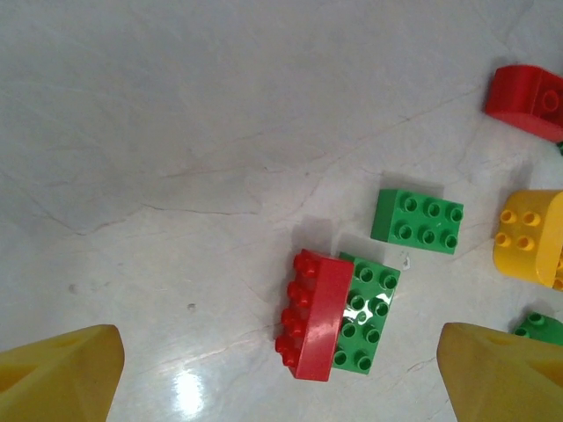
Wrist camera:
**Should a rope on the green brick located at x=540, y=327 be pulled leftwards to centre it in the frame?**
yes

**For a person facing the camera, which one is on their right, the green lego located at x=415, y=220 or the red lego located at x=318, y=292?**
the red lego

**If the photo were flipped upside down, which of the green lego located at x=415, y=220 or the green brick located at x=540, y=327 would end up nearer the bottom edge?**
the green lego

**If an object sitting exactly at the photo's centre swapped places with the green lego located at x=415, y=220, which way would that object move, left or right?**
right

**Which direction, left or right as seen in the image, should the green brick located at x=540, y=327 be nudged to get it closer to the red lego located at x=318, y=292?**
left

